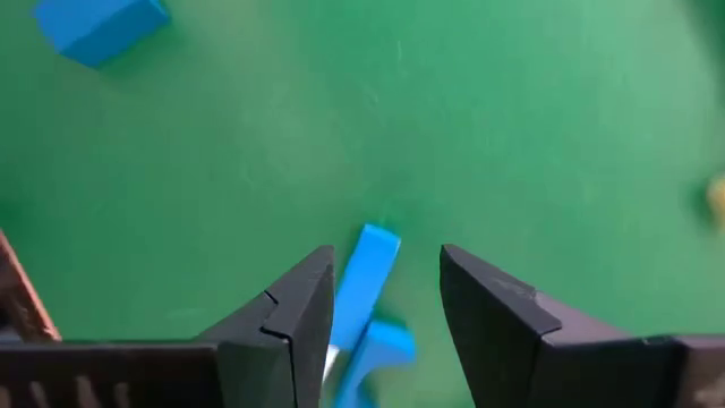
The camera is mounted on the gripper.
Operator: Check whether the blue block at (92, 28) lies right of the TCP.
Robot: Nope.
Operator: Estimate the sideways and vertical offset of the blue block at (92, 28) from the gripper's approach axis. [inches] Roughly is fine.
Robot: 6in left, 3in up.
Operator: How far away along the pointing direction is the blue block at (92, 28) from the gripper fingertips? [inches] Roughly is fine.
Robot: ~5in.
